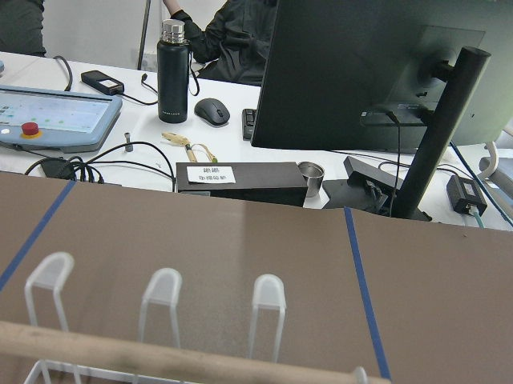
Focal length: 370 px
length (the black bottle at pixel (173, 46)) (cm)	22.8
